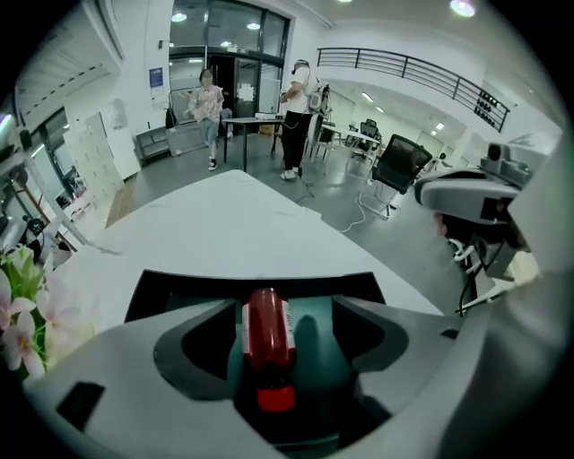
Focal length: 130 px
Q1. Find the distance between the box @ (261,280) and the camera.
A1. Approximately 4.6 inches.

Q2. How far are the box @ (261,280) and the spot at (316,327) from each other?
A2. Approximately 3.3 inches.

Q3. Tell me the distance from the camera to the small red bottle @ (266,337).
A3. Approximately 3.5 inches.

Q4. Please estimate how far the spot at (409,259) lies from the small red bottle @ (266,337).
A4. Approximately 69.5 inches.

Q5. Guess how far the spot at (316,327) is from the lens.
A5. Approximately 5.0 inches.

Q6. What is the distance between the camera and the spot at (317,319)?
A6. Approximately 5.3 inches.

Q7. depth check: the spot at (320,278) vs the spot at (282,122), which is farther
A7. The spot at (282,122).

